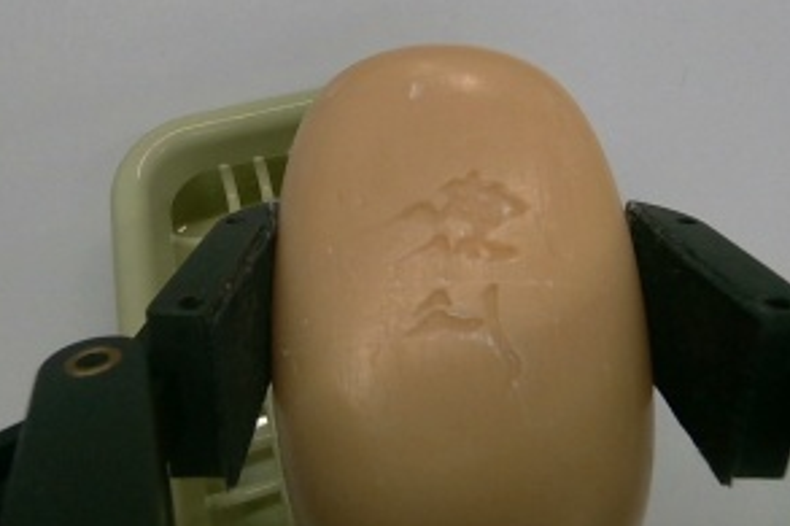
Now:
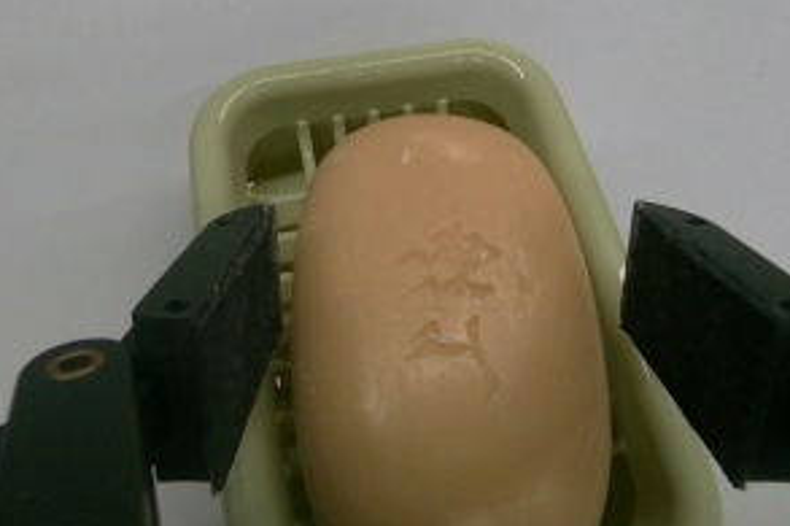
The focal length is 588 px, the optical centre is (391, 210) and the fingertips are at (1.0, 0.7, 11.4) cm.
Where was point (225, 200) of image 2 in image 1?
[147, 249]
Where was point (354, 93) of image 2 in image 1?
[269, 135]
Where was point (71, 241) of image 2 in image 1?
[15, 287]
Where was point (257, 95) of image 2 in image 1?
[174, 144]
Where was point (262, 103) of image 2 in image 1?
[181, 151]
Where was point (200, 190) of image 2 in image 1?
[121, 241]
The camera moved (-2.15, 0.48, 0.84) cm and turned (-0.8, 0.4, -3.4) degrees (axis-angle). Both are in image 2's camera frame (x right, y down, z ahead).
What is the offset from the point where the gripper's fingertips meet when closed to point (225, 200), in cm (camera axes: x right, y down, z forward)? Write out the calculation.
Same point in image 1: (147, 249)
Lens distortion: small
Corrected for the turn = (147, 249) rotated by (0.8, -0.4, 3.4) degrees = (141, 226)
Shift in x = 141 - 225 = -84 px
Pixels from centre = 141 - 391 = -250 px
Depth = (focal length * move right - pixels from centre * move ahead) / shift = (588 * (-2.15) - (-250) * 0.84) / (-84) = (-1264.2 - (-210)) / (-84) = -1054.2 / (-84) = 12.6 cm
Right of the camera = (x - centre x) * depth / focal length = (225 - 391) * 12.6 / 588 = -3.6 cm
Down from the camera = (y - centre y) * depth / focal length = (200 - 210) * 12.6 / 588 = -0.2 cm
Offset = (right, down, depth) - fingertips = (-3.6, -0.2, 12.6) - (1.0, 0.7, 11.4) = (-4.6, -0.9, 1.2) cm
Between the fingers? maybe
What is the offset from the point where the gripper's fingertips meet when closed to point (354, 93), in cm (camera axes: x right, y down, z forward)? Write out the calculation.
Same point in image 1: (269, 135)
Lens distortion: small
Corrected for the turn = (269, 135) rotated by (0.8, -0.4, 3.4) degrees = (269, 119)
Shift in x = 269 - 354 = -85 px
Pixels from centre = 269 - 391 = -122 px
Depth = (focal length * move right - pixels from centre * move ahead) / shift = (588 * (-2.15) - (-122) * 0.84) / (-85) = (-1264.2 - (-102.48)) / (-85) = -1161.72 / (-85) = 13.7 cm
Right of the camera = (x - centre x) * depth / focal length = (354 - 391) * 13.7 / 588 = -0.9 cm
Down from the camera = (y - centre y) * depth / focal length = (93 - 210) * 13.7 / 588 = -2.7 cm
Offset = (right, down, depth) - fingertips = (-0.9, -2.7, 13.7) - (1.0, 0.7, 11.4) = (-1.9, -3.4, 2.3) cm
Between the fingers? no
